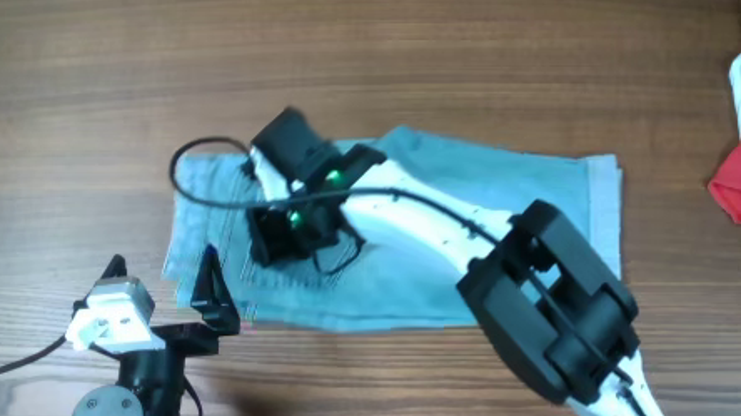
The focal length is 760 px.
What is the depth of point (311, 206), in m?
0.703
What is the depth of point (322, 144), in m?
0.745
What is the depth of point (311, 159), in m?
0.741
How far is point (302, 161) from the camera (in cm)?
73.8
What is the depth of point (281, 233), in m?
0.823
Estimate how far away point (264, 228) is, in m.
0.820
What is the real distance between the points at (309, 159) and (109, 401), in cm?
28.7
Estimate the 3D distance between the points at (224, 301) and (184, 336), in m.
0.069
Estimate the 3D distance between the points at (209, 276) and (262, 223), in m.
0.127
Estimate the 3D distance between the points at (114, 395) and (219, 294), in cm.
16.5
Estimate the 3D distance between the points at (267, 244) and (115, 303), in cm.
16.3
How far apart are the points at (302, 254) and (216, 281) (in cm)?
12.7
